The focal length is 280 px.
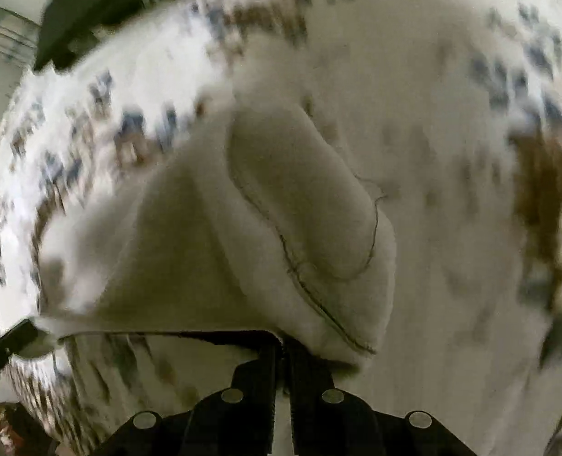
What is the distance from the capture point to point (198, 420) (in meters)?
0.060

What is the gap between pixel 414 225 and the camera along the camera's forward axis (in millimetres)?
169

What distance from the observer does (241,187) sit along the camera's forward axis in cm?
13.0

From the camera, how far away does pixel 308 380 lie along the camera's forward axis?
84 millimetres

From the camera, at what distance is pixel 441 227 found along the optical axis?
0.536ft

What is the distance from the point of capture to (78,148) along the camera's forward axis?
31.6 cm

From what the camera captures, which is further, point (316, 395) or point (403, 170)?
point (403, 170)

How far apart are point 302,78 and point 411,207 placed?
0.146m

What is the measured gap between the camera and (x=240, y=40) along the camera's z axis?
259 millimetres

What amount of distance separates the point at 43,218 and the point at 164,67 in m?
0.284

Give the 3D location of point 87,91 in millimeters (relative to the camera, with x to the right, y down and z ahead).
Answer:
(-307, -235, 339)

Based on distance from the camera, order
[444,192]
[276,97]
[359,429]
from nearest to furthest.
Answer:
[359,429]
[444,192]
[276,97]

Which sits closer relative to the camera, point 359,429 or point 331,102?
point 359,429

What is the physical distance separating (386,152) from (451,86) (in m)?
0.086

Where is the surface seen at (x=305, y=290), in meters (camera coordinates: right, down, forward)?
(0.010, 0.027, 0.119)

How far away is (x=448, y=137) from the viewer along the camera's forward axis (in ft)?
0.559

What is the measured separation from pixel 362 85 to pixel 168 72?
22.4 centimetres

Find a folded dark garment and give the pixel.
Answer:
(100, 8)
